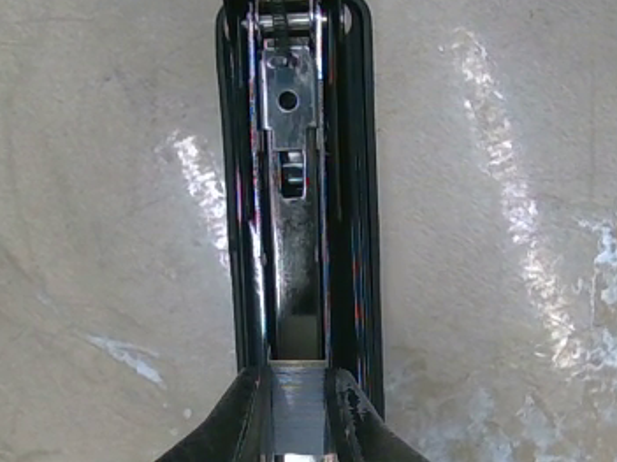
Measured point to point, the surface at (494, 209) and the surface at (218, 329) are 81 millimetres apart.
Given the surface at (494, 209) and the surface at (206, 443), the farther one from the lens is the surface at (494, 209).
Along the camera's viewing axis, the surface at (104, 304) is 194 millimetres out.
The camera's distance to the surface at (549, 139) comes out to 175 millimetres.
Straight-line distance, the surface at (145, 146) to the surface at (319, 90): 58 millimetres.
